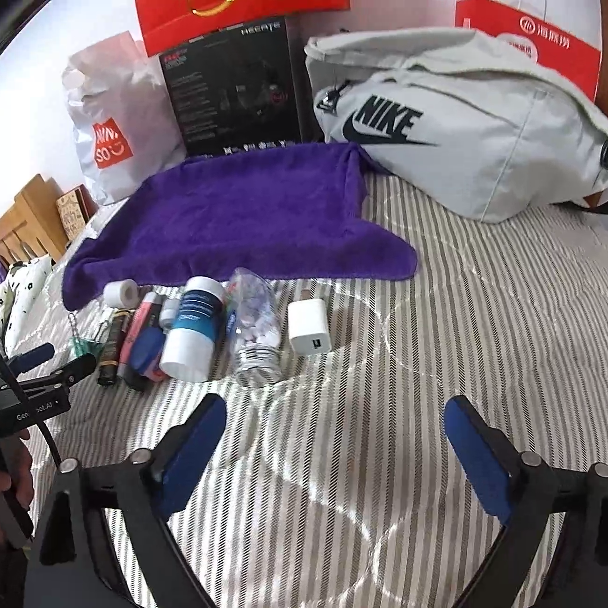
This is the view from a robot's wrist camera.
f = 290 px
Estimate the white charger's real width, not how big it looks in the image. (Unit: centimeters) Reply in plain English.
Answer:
Close to 2.6 cm.
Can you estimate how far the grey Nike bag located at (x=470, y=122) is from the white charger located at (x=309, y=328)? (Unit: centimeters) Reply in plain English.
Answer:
It's about 23.1 cm.
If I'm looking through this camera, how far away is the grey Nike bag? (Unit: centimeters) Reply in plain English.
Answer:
About 19.6 cm from the camera.
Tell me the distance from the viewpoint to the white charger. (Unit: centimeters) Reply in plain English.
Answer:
About 18.2 cm.
